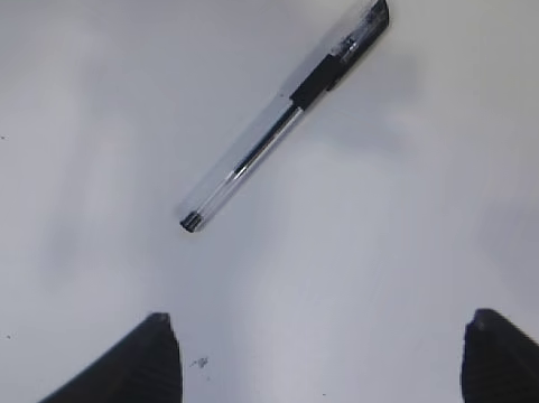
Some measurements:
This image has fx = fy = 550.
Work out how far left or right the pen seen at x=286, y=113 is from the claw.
left by 1.3 centimeters

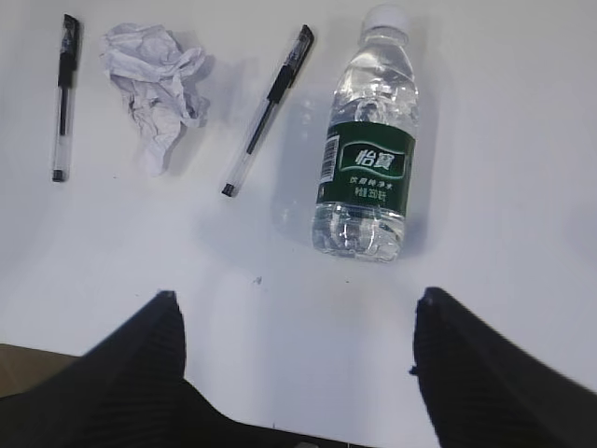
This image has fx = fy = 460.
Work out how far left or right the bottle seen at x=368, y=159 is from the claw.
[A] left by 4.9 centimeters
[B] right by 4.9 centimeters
[B] right by 4.9 centimeters

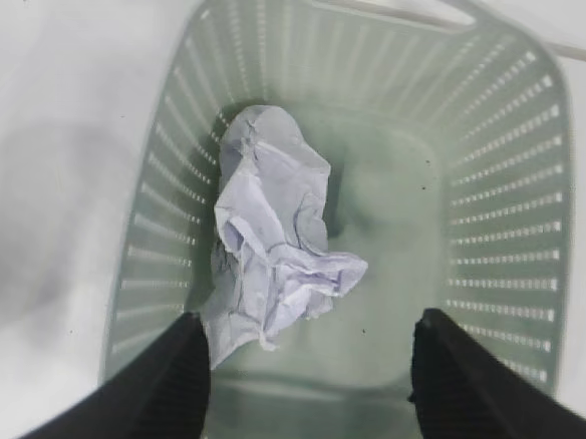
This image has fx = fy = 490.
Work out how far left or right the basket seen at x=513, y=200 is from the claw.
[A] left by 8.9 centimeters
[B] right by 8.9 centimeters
[B] right by 8.9 centimeters

